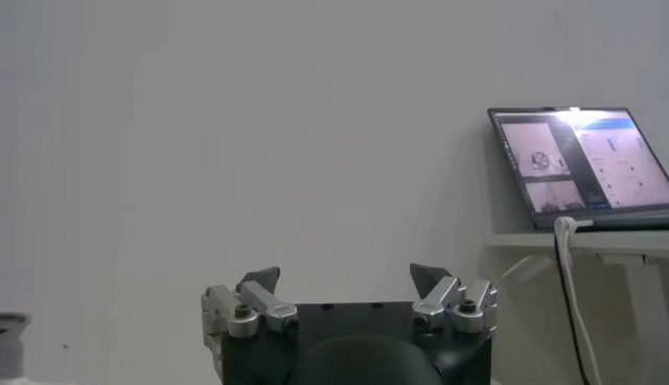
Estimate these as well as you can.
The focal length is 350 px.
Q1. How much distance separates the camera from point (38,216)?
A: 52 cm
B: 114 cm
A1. A

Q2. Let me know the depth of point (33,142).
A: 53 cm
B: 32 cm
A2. A

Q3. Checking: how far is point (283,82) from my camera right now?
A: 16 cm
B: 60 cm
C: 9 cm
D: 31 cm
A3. B

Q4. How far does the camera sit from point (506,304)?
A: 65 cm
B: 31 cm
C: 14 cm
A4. A

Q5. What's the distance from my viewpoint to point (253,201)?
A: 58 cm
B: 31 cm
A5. A

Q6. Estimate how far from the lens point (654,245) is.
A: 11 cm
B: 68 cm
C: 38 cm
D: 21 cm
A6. C

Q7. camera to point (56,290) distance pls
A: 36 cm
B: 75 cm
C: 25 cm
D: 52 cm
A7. D

